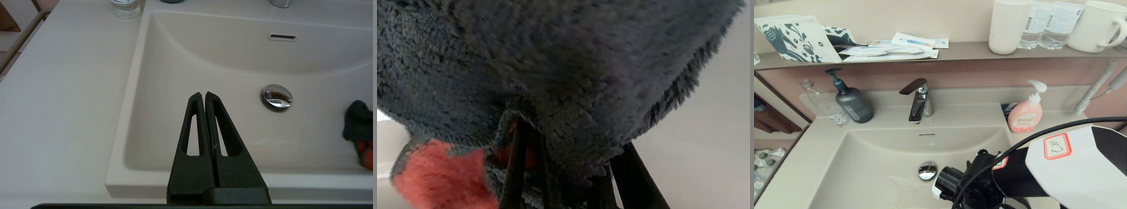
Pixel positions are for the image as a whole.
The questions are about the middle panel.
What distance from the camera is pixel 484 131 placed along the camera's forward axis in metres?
0.114

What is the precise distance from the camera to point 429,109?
11.1 centimetres

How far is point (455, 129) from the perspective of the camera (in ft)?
0.377

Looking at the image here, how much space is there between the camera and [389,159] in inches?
6.45

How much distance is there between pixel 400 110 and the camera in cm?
11.1
